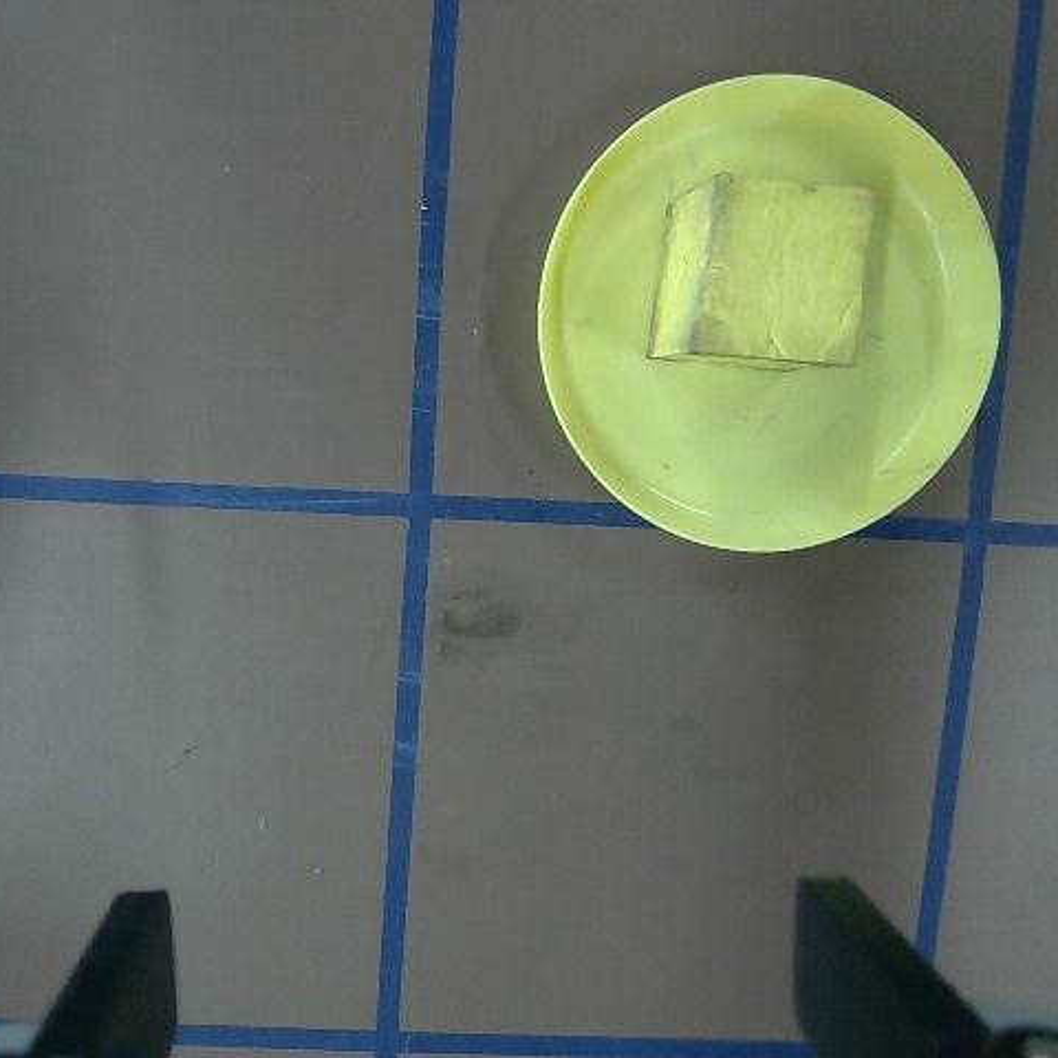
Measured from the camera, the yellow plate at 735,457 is 42 cm away.
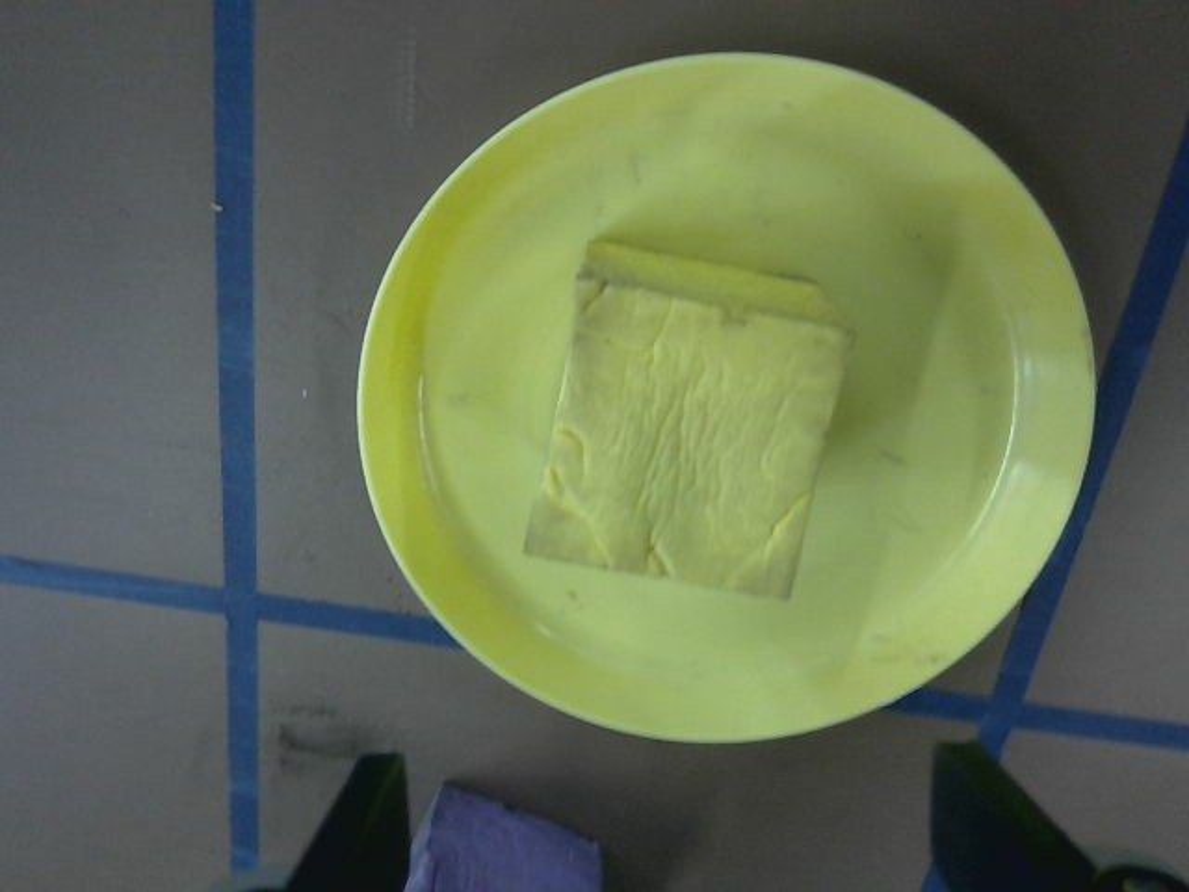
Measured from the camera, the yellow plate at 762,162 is 21 cm away.
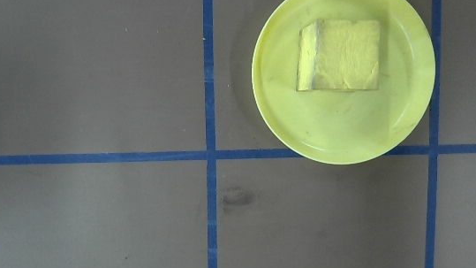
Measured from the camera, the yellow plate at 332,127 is 43 cm away.
